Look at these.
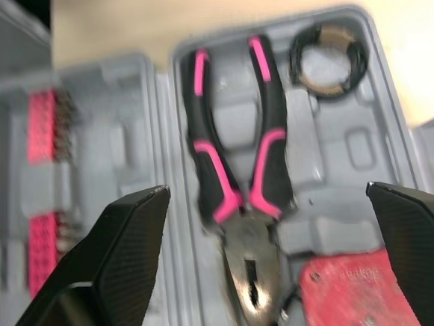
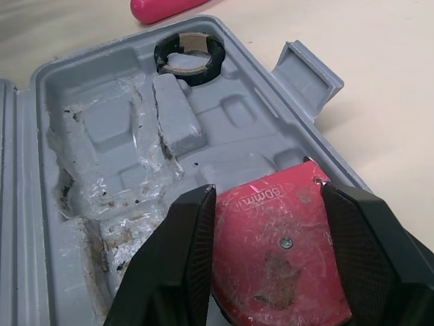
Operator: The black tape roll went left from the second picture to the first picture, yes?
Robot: No.
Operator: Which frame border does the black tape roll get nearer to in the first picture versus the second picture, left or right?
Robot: Right.
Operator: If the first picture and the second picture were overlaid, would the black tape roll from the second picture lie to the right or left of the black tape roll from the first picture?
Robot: Left.
